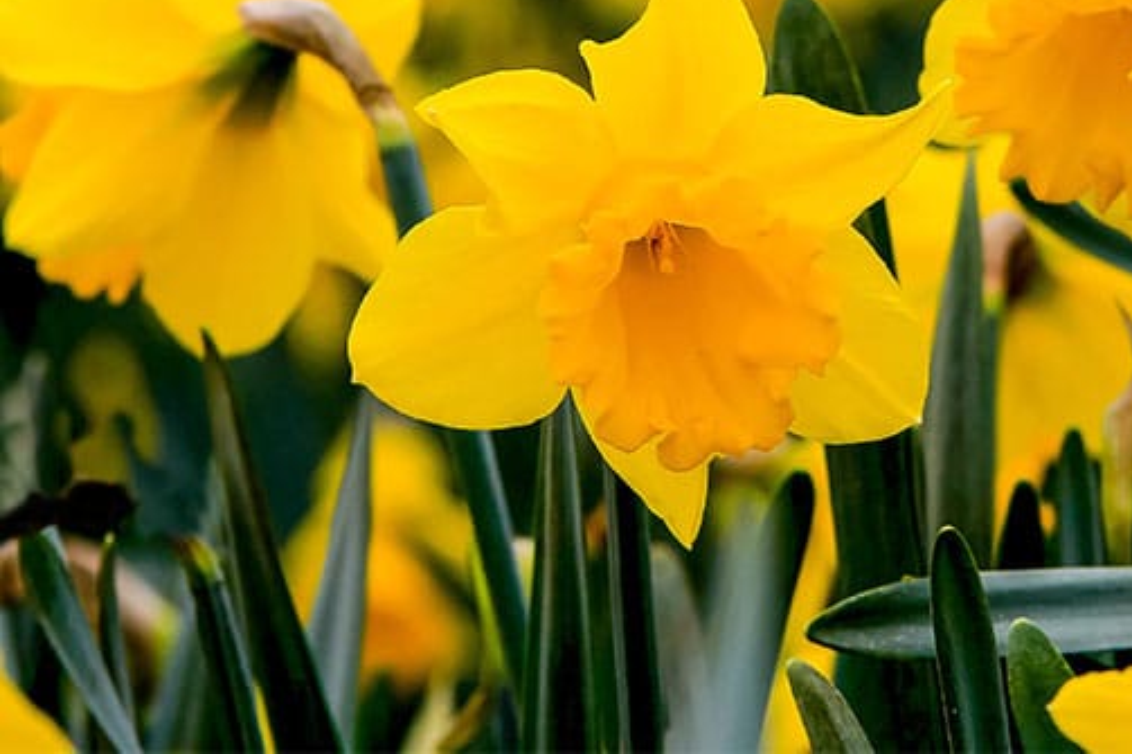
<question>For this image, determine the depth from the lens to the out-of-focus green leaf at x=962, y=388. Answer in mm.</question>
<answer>747</answer>
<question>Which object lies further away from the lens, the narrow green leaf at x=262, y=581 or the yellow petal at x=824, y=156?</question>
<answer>narrow green leaf</answer>
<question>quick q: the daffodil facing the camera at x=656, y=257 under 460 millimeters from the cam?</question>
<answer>no</answer>
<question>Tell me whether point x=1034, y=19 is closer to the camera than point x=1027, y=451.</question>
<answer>yes</answer>
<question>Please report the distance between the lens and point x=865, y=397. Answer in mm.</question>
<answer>649</answer>
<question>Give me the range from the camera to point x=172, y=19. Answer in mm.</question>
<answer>785</answer>
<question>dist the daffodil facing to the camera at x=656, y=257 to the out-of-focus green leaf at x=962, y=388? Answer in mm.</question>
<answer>110</answer>
